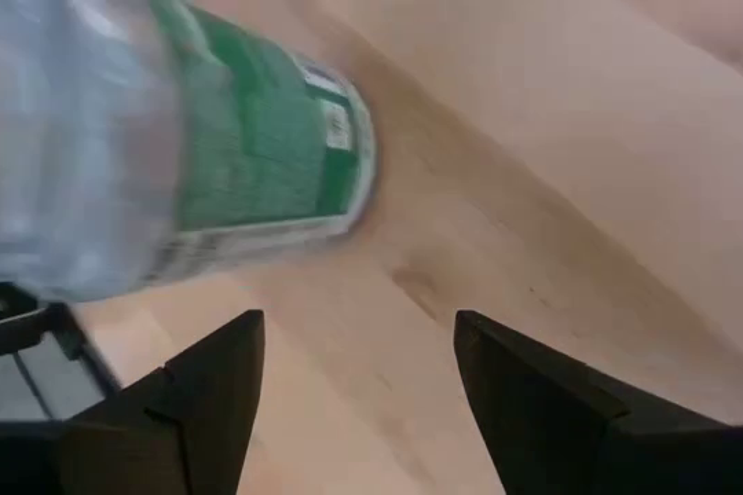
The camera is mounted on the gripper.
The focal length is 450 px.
| in-hand camera vertical offset from the gripper's centerline to the green label at x=268, y=139 | 4.5 centimetres up. |
| end effector lateral offset to the green label at x=268, y=139 | 2.1 centimetres left. |
